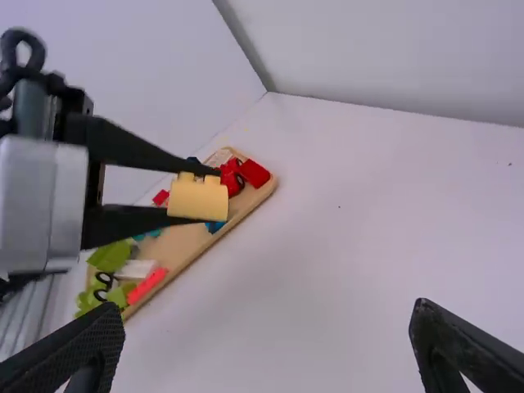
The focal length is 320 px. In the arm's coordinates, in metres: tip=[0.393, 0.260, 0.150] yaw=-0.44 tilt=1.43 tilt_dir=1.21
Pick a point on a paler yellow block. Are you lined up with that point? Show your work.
Paler yellow block: at (193, 200)
Going straight down, the gripper lands: below the image
Gap right in the image ≈ -0.042 m
Gap up in the image ≈ 0.085 m
Image right, in the arm's axes = (cos(yaw), sin(yaw)) = (cos(-0.44), sin(-0.44)) = (0.905, -0.426)
Image up, in the arm's axes = (-sin(yaw), cos(yaw)) = (0.426, 0.905)
Move = gap right × image right + gap up × image up = -0.042 × (0.905, -0.426) + 0.085 × (0.426, 0.905) = (-0.002, 0.095) m
Target = tip + move = (0.393, 0.260) + (-0.002, 0.095) = (0.391, 0.355) m
Length of the move = √((-0.002)² + 0.095²) = 0.095 m
Lined up (within 0.02 m)? 0.095 ≥ 0.02, so no
